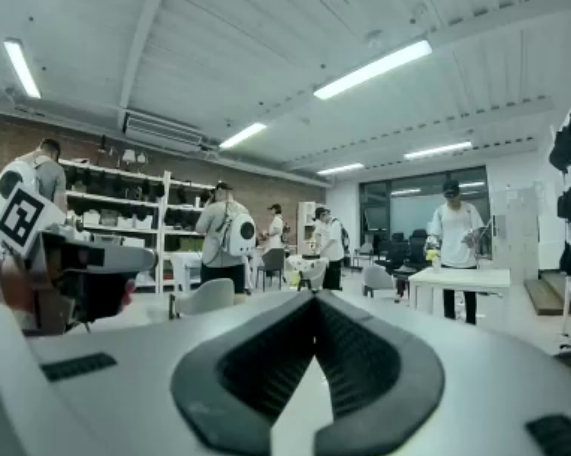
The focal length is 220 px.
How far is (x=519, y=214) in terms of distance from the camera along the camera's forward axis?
2.929 meters

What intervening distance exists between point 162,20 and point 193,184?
2.732 metres

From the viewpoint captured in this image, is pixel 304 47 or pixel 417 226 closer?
pixel 304 47

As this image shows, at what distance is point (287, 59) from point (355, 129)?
194.4 centimetres

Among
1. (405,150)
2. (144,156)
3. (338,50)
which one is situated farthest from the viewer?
(405,150)

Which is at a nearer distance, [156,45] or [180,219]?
[156,45]

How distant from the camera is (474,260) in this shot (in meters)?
1.839

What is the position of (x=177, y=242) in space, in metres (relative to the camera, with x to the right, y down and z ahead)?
(-1.863, 0.295, 3.827)

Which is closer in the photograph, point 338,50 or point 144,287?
point 338,50

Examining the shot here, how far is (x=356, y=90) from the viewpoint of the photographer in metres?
2.351

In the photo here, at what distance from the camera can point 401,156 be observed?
4.481 meters

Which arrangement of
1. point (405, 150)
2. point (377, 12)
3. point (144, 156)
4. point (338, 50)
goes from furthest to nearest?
point (405, 150)
point (144, 156)
point (338, 50)
point (377, 12)

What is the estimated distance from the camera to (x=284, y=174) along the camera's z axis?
209.13 inches

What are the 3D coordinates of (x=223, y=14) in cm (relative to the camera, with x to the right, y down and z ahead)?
(-60.3, -175.4, 137.4)

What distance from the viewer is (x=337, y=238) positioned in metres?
3.602

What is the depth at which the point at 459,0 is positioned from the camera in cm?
84.4

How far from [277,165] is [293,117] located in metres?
2.281

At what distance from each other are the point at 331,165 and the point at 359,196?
1228 millimetres

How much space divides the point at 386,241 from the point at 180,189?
15.174ft

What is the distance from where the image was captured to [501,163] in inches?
130.54

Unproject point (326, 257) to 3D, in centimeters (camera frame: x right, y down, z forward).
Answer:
(65.0, 49.0, 361.1)

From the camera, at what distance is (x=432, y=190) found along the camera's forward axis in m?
4.610

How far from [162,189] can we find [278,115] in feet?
7.494
